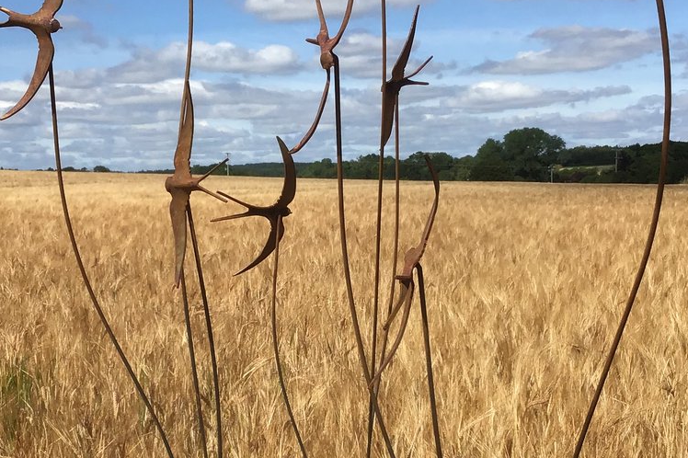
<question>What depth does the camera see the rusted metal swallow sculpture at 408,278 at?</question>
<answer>Relative to the camera, the rusted metal swallow sculpture at 408,278 sits at a depth of 1.43 meters.</answer>
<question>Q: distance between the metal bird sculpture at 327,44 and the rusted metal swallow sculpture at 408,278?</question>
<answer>The distance of the metal bird sculpture at 327,44 from the rusted metal swallow sculpture at 408,278 is about 0.49 meters.</answer>
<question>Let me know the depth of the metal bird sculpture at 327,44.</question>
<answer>Looking through the camera, the metal bird sculpture at 327,44 is about 1.76 meters away.</answer>
